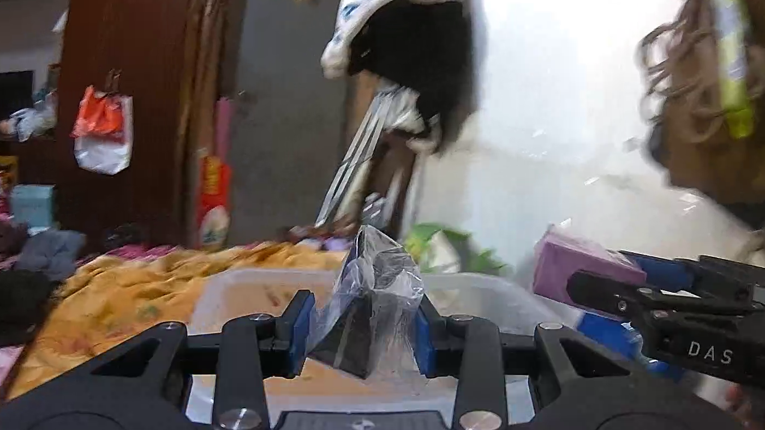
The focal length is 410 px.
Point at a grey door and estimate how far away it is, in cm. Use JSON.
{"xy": [283, 93], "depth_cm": 253.3}
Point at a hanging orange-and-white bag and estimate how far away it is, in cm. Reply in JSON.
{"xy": [103, 131], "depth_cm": 187.9}
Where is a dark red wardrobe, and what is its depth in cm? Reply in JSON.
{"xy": [130, 38], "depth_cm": 187.0}
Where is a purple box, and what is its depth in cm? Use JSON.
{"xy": [578, 265], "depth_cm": 19.4}
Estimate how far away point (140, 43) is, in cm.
189.9
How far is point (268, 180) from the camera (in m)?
2.64
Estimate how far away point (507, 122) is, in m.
1.13
